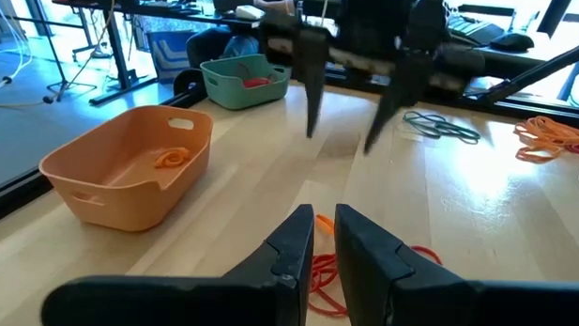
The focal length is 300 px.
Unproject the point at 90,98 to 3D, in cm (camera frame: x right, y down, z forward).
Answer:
(-161.7, -52.6, 247.2)

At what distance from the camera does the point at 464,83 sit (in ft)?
0.841

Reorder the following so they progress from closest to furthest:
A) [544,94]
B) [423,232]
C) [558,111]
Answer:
1. [423,232]
2. [558,111]
3. [544,94]

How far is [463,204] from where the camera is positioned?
33.5cm

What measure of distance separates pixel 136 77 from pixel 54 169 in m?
2.932

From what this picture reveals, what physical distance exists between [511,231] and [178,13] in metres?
2.105

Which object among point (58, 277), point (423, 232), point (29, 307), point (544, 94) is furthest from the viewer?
point (544, 94)

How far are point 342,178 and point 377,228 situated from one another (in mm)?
280

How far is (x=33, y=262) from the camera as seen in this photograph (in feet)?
0.781

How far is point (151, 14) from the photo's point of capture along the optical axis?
1960mm

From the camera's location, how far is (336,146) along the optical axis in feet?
1.407

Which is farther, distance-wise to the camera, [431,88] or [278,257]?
[431,88]

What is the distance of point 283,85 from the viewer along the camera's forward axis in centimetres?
55.1

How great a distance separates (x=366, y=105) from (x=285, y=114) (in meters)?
0.162

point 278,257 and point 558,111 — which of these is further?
point 558,111

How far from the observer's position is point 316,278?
23.7 centimetres

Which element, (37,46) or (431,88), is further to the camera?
(37,46)

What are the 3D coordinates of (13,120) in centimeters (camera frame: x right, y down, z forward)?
(-188.3, -28.8, 207.8)

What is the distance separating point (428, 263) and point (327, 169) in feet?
1.029

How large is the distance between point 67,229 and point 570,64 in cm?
73.8

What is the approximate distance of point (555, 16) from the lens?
6.893 feet

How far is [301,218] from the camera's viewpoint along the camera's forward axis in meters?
0.092

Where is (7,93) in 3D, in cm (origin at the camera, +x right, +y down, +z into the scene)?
(-226.1, -55.6, 244.2)
